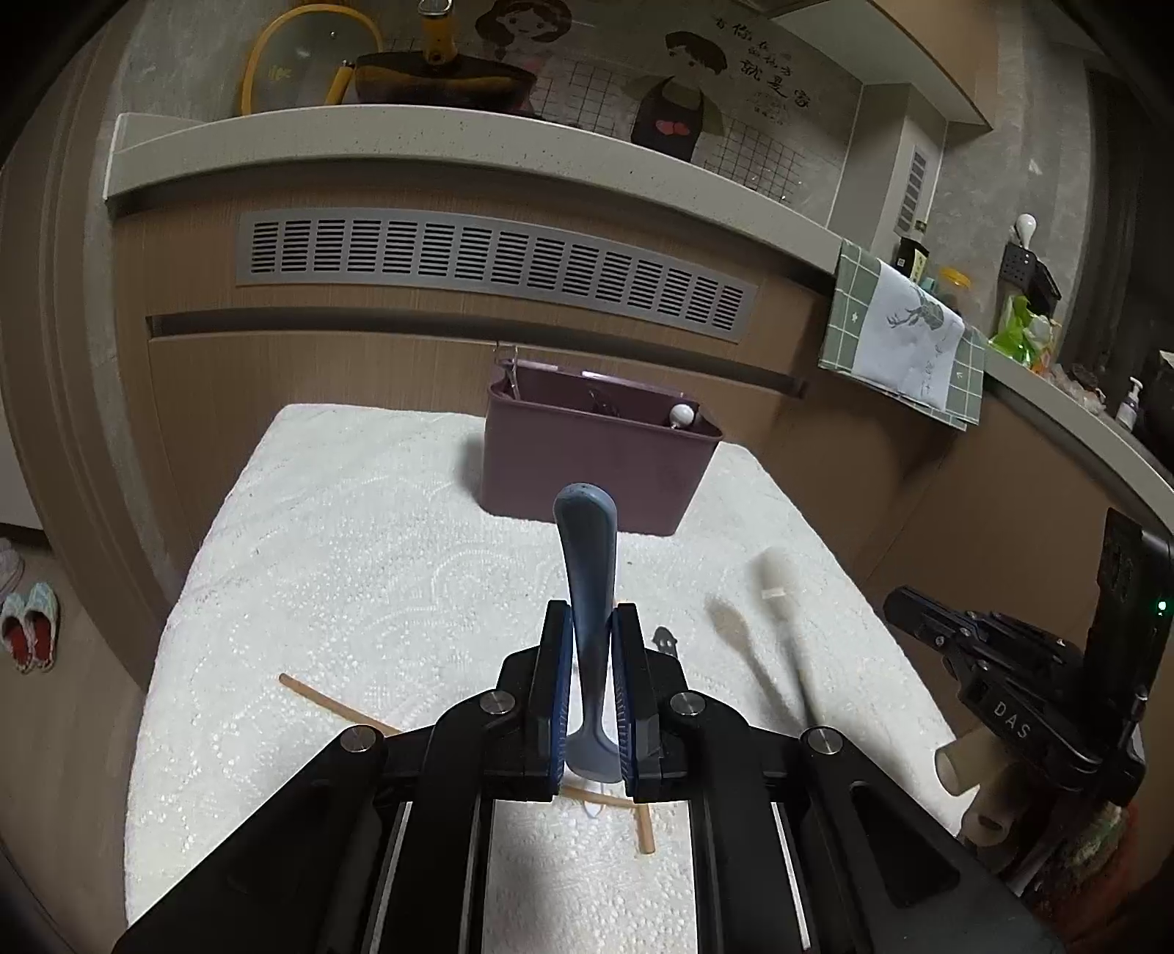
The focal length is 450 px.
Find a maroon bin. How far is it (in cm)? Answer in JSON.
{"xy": [556, 425], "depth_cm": 32.6}
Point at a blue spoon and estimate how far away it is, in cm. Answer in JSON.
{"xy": [585, 511], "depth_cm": 8.8}
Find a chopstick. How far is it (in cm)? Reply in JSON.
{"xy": [287, 680], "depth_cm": 19.8}
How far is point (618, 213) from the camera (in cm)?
40.3
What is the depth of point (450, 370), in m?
0.464
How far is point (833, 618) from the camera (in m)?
0.359
